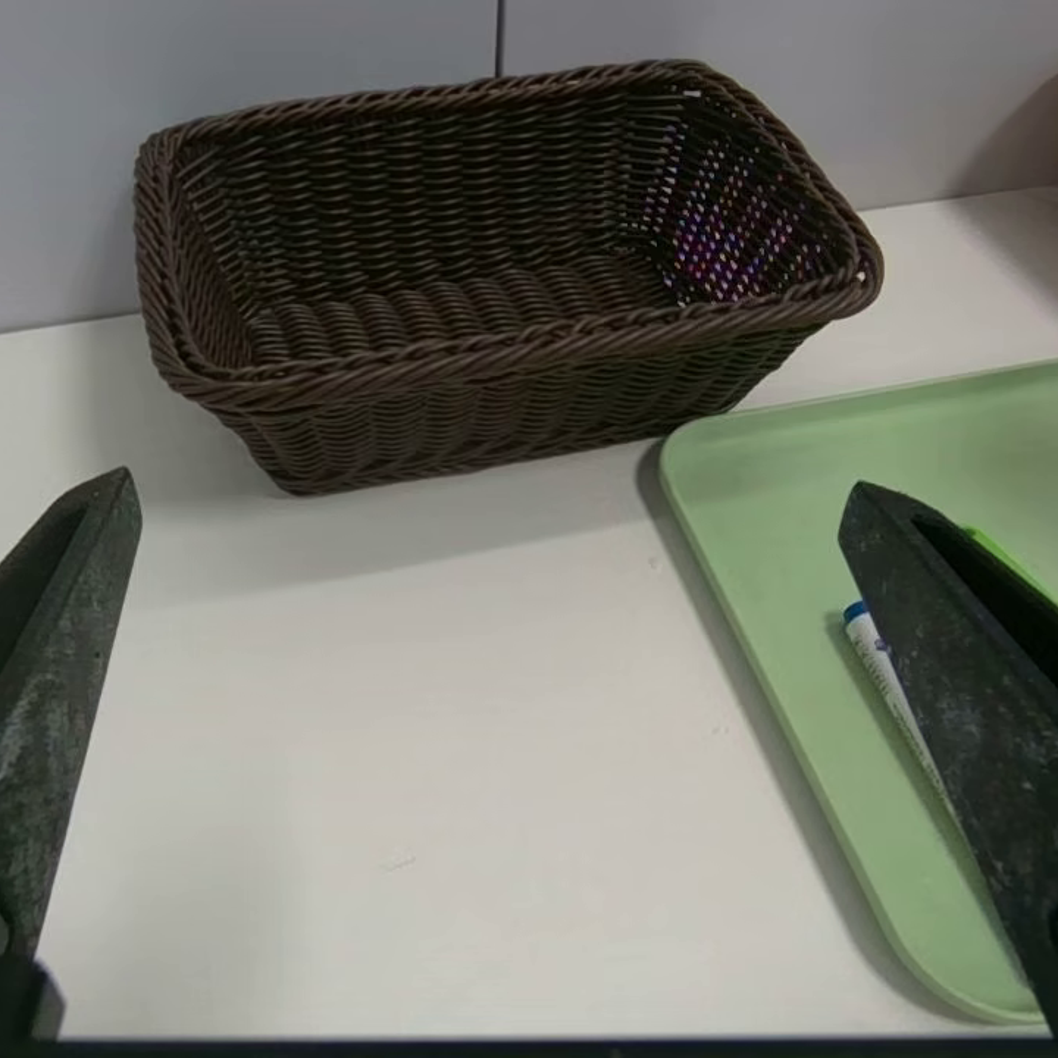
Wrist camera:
the dark brown basket located at (484,274), width
1: 190 mm 2: 727 mm 3: 465 mm 4: 297 mm
1
